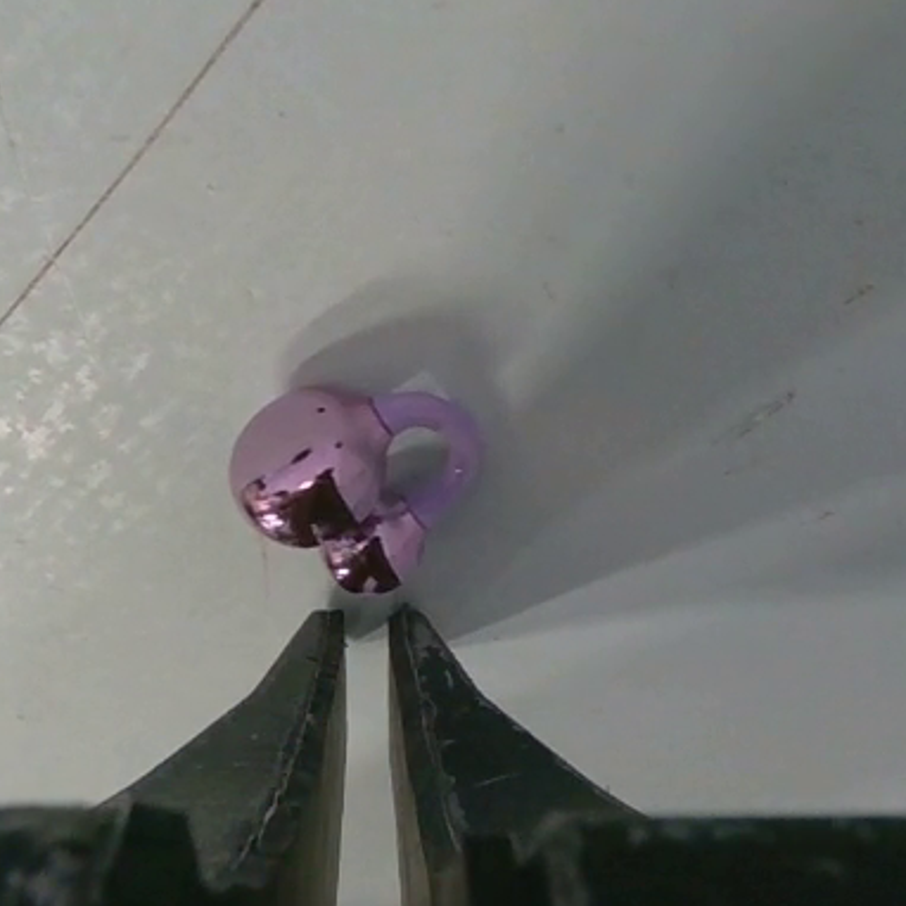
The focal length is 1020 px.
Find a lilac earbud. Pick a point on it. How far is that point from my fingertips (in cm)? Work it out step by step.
Where the fingertips would meet: pixel (365, 629), depth ≈ 14.9 cm
Lilac earbud: pixel (307, 470), depth ≈ 11.2 cm
Ahead = object depth − fingertip depth = 11.2 − 14.9 = -3.7 cm
Right of the fingertips ≈ -0.6 cm
Down from the fingertips ≈ -2.2 cm
Straight-line distance = √(ahead² + right² + down²) = √((-3.7)² + (-0.6)² + (-2.2)²) = 4.3 cm
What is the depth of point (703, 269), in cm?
10.1
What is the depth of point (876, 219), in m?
0.095
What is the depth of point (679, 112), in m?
0.090
